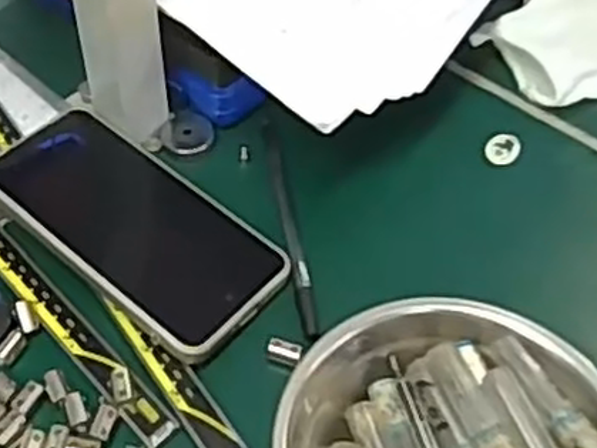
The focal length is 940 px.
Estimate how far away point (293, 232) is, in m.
0.455
